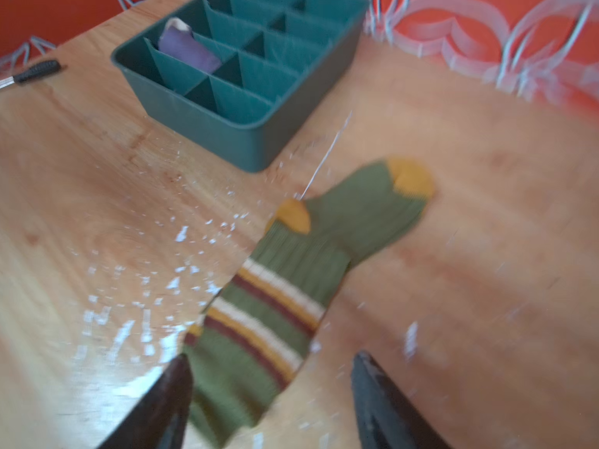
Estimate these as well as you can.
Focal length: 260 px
shallower of the point at x=30, y=240 and the cuff near x=231, y=394:
The cuff near x=231, y=394.
the green divided tray near x=216, y=125 distance from lens:
27.5 cm.
camera-to-purple sock near x=187, y=48 distance:
33.4 cm.
the point at x=244, y=187 z-depth:
32.3 cm.
range the green divided tray near x=216, y=125 to the purple sock near x=187, y=48:
14.9 cm.
sensor-to-point at x=408, y=29 distance:
48.2 cm.
